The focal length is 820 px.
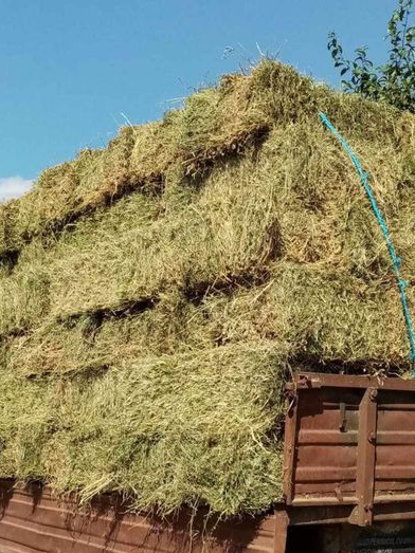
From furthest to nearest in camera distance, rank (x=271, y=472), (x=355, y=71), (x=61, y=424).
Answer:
(x=355, y=71), (x=61, y=424), (x=271, y=472)

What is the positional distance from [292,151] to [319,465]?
1622 millimetres

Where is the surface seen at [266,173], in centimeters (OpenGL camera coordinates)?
(31, 53, -445)

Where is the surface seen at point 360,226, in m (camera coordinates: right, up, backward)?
(0.80, 0.25, -4.40)

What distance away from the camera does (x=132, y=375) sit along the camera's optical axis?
459 centimetres

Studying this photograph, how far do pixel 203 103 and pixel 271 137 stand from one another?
2.19 feet

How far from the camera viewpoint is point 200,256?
451 cm

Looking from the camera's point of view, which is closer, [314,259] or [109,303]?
[314,259]

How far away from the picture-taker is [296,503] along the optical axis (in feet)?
12.1

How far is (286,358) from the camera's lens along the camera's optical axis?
3850mm

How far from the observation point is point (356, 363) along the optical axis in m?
4.23

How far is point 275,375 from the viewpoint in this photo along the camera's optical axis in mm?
3783

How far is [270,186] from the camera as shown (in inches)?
170

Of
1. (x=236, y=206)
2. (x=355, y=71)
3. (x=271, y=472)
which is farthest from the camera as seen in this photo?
(x=355, y=71)

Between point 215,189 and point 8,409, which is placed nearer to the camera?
point 215,189

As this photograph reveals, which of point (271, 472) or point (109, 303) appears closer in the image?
point (271, 472)

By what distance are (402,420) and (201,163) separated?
1.90 m

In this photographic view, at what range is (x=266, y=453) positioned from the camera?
369cm

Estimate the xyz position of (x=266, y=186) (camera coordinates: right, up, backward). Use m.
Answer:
(0.30, 0.46, -4.33)

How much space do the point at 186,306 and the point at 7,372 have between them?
221 centimetres

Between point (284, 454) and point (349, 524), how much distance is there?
64cm

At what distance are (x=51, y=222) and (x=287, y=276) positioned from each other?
2.85 meters

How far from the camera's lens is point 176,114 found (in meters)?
5.30
